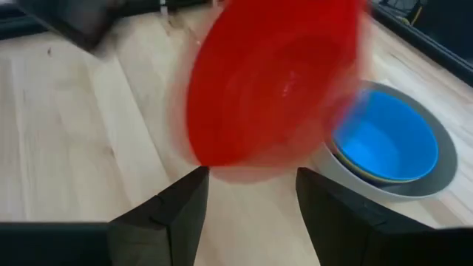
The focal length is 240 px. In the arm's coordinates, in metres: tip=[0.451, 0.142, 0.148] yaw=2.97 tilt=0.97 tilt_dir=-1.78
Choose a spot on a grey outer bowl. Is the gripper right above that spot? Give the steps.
Grey outer bowl: pixel (417, 185)
Where the gripper would land: (236, 244)
Gap right in the picture ≈ 0.185 m
Gap up in the picture ≈ 0.049 m
Picture right, in the arm's axes = (cos(yaw), sin(yaw)) = (cos(2.97), sin(2.97)) = (-0.985, 0.171)
Picture up, in the arm's axes = (-sin(yaw), cos(yaw)) = (-0.171, -0.985)
Move = gap right × picture right + gap up × picture up = 0.185 × (-0.985, 0.171) + 0.049 × (-0.171, -0.985) = (-0.191, -0.017) m
Target = tip + move = (0.451, 0.142) + (-0.191, -0.017) = (0.260, 0.125) m
Distance to move = √((-0.191)² + (-0.017)²) = 0.192 m
Lined up (within 0.02 m)? 0.192 ≥ 0.02, so no
